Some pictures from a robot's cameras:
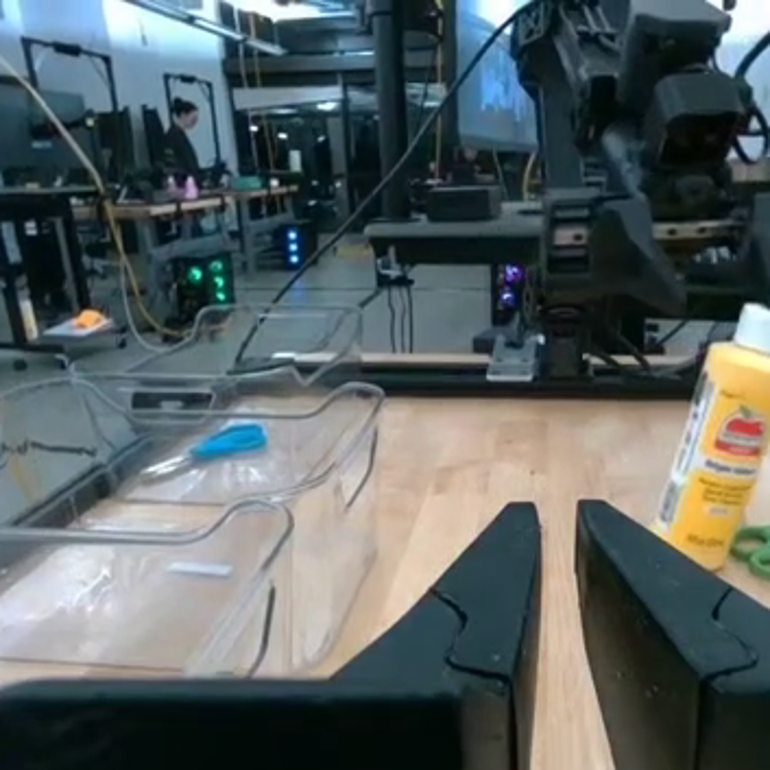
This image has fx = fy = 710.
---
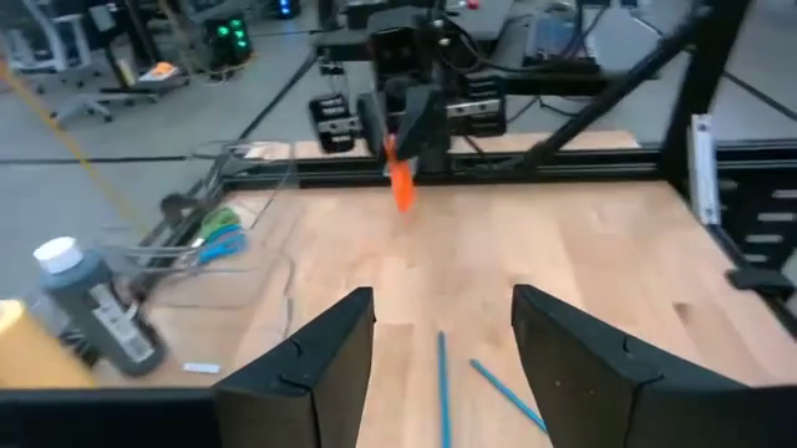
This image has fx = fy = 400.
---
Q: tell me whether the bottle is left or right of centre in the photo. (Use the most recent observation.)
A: Left.
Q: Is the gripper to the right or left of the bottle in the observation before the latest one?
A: Left.
